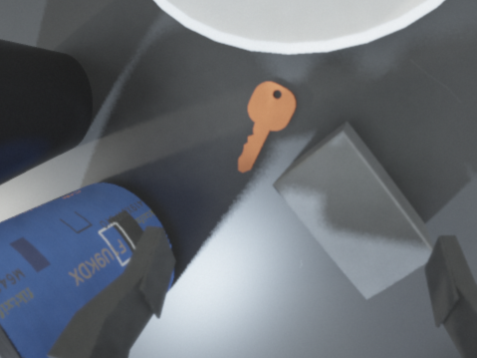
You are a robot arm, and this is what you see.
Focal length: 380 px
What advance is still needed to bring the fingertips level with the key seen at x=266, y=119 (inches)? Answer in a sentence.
Depth-wise, along the approach, the key seen at x=266, y=119 lies in front of the fingers by 2.4 inches.
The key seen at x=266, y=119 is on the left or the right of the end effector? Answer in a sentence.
In the photo, the key seen at x=266, y=119 is found to the left of the gripper.
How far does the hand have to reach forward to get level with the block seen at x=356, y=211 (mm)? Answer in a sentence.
The fingertips would draw even with the block seen at x=356, y=211 after a forward move of 17 millimetres.
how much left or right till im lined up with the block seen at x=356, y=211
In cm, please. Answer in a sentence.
Measured sideways from the fingers, the position of the block seen at x=356, y=211 is 1.9 centimetres to the right.
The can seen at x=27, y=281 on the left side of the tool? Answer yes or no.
yes
